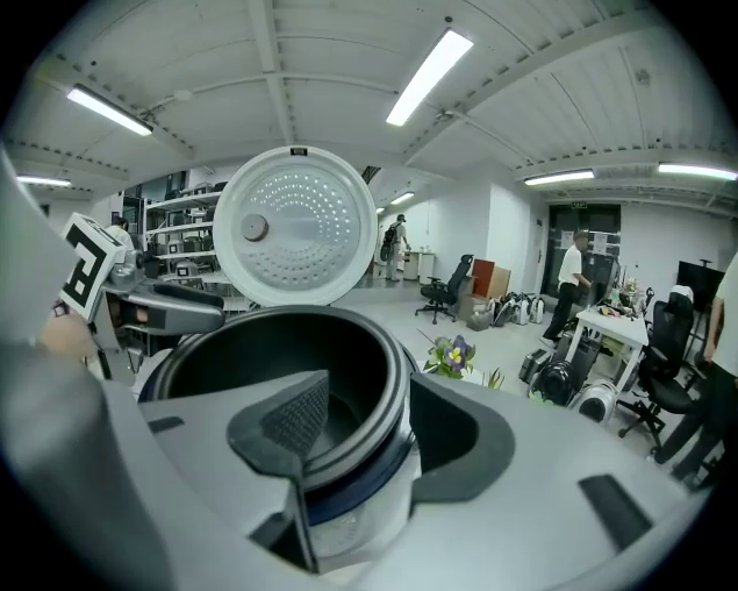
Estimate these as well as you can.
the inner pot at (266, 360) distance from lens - 0.177 metres.
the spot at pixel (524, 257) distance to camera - 2.934 metres.
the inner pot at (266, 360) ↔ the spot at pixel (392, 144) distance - 3.422 metres.
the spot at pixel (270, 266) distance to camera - 0.256 metres.
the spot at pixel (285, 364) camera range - 0.185 metres.
